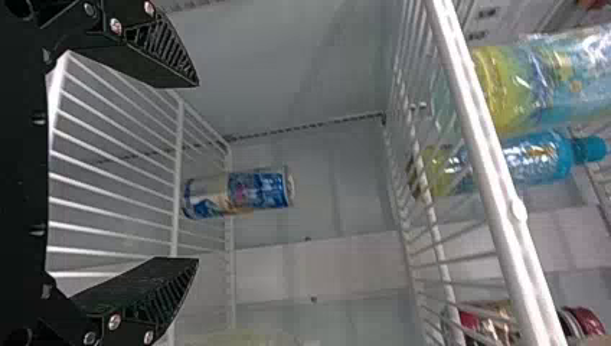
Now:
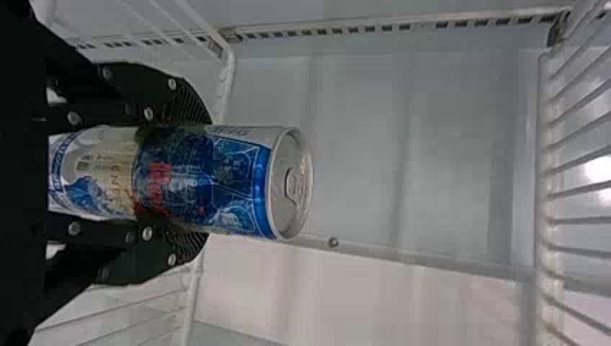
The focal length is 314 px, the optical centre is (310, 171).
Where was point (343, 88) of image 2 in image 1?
[295, 156]
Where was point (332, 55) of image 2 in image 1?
[285, 140]
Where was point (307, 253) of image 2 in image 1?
[295, 245]
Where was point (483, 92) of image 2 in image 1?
[363, 148]
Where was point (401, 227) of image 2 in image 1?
[340, 221]
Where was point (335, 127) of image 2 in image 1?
[295, 177]
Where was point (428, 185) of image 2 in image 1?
[348, 197]
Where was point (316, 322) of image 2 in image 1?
[307, 279]
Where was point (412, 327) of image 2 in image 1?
[355, 266]
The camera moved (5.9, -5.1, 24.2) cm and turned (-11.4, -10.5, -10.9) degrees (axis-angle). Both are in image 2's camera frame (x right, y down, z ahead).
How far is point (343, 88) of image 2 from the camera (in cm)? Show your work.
Match in image 1: (295, 156)
Lens distortion: small
With the camera's turn undone = (295, 156) rotated by (11.4, 10.5, 10.9) degrees = (362, 95)
Disparity in x = 362 − 343 = 19 px
Pixels from centre = 362 − 310 = 52 px
Depth = (focal length × move right − pixels from centre × move ahead) / disparity = (314 × 5.9 − 52 × 24.2) / 19 = (1852.6 − 1258.4) / 19 = 594.2 / 19 = 31.3 cm
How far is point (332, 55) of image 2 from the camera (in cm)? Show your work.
Match in image 1: (285, 140)
Lens distortion: small
With the camera's turn undone = (285, 140) rotated by (11.4, 10.5, 10.9) degrees = (356, 76)
Disparity in x = 356 − 332 = 24 px
Pixels from centre = 356 − 310 = 46 px
Depth = (focal length × move right − pixels from centre × move ahead) / disparity = (314 × 5.9 − 46 × 24.2) / 24 = (1852.6 − 1113.2) / 24 = 739.4 / 24 = 30.8 cm
